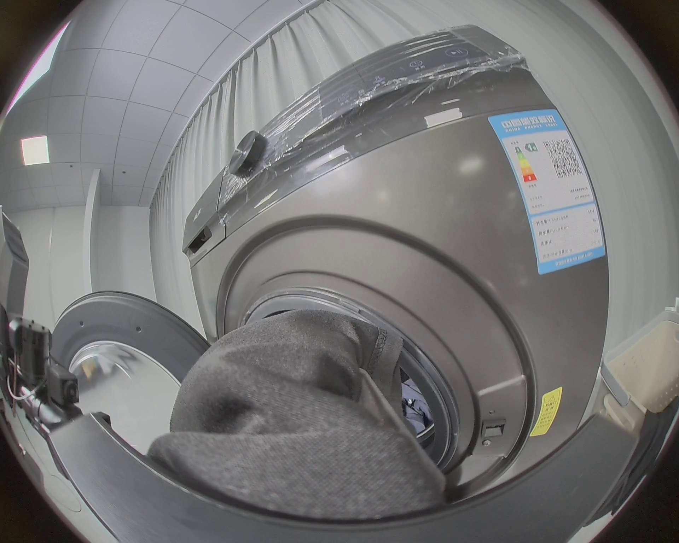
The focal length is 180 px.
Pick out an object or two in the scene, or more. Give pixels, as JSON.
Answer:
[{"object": "grey garment", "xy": [298, 395]}, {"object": "basket", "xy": [648, 368]}]

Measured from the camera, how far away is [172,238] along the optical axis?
1791mm

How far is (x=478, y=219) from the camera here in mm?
97

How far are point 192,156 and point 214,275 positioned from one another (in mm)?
2286

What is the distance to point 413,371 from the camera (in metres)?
0.130

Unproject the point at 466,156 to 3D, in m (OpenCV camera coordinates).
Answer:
(0.082, -0.075, 0.093)

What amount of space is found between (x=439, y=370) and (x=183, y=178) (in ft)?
8.793

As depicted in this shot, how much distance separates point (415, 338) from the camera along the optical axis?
13.5 cm

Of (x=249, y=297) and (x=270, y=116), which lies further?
(x=270, y=116)

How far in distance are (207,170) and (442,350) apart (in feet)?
6.152

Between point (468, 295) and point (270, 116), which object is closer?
point (468, 295)

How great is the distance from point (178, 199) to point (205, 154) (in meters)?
0.849

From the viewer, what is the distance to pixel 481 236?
0.319 ft

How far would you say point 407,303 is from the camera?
136mm

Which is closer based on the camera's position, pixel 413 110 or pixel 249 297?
pixel 413 110

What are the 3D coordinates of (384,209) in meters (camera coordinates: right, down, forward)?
(0.032, -0.045, 0.126)

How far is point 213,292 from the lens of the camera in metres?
0.277

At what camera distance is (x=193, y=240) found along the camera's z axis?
28.3 centimetres
